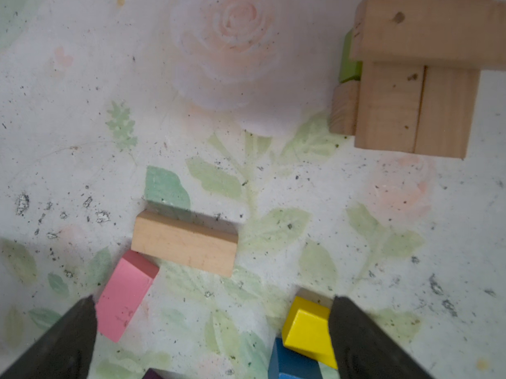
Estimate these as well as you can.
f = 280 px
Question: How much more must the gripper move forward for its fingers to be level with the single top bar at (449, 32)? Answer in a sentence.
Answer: In the pointing direction, the distance still to close between the jaws and the single top bar at (449, 32) is 0.070 meters.

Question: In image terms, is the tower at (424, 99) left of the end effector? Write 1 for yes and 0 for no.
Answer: 0

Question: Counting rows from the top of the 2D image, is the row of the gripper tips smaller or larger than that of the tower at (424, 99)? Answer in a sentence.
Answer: The row number is larger for the gripper tips.

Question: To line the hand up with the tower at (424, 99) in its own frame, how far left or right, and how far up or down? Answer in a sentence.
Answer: The in-plane displacement from the gripper axis to the tower at (424, 99) amounts to 0.109 meters right and 0.048 meters up.

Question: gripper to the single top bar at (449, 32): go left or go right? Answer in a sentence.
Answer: For alignment with the single top bar at (449, 32), the direction of travel is right.

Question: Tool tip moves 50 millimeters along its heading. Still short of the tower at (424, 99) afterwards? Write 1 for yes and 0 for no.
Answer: 1

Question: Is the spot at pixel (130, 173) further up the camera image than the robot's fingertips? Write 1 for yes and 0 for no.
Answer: 1.

